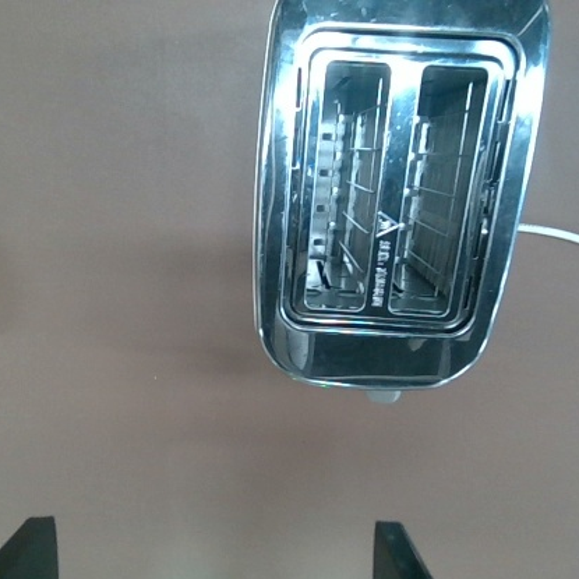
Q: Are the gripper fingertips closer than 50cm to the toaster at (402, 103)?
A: Yes.
